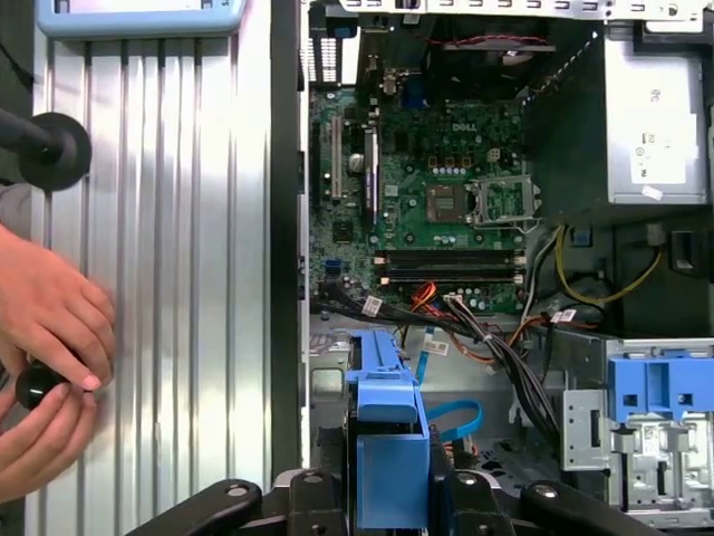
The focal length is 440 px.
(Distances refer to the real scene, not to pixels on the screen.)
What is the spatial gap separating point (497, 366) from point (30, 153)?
20.96 inches

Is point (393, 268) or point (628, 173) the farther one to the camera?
point (393, 268)

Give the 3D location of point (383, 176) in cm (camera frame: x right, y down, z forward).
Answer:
(3.1, -10.2, 47.5)

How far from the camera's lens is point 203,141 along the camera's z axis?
0.485 metres

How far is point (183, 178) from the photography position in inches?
19.05

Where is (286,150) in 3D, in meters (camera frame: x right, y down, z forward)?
(-0.049, -0.087, 0.313)

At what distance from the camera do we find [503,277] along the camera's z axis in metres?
0.467

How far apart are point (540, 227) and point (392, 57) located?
24.1 centimetres

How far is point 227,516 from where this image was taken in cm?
9.7

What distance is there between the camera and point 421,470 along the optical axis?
4.99 inches

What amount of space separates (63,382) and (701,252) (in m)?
0.571

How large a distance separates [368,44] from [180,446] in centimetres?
44.6

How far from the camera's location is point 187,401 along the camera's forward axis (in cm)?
47.7

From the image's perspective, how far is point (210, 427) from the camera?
47.6 cm

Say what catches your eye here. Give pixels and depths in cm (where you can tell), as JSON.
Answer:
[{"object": "blue carrier", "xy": [385, 447], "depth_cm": 12.7}, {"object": "loose blue cable", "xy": [478, 420]}]

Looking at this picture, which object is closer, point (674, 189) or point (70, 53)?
point (674, 189)

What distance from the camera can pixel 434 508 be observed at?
0.121 metres

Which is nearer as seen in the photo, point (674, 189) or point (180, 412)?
point (674, 189)
